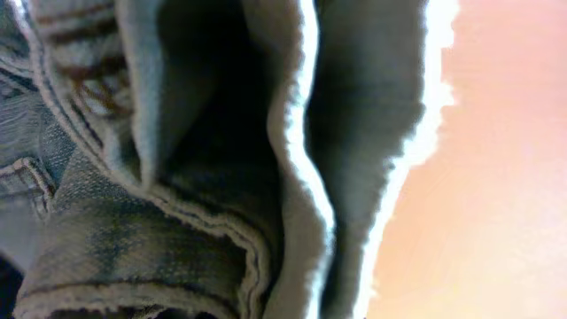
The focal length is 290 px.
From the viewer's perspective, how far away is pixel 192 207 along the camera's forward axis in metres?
0.082

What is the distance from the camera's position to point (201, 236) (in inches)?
3.36

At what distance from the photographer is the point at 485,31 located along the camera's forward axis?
0.820 ft

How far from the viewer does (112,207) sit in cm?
8.5
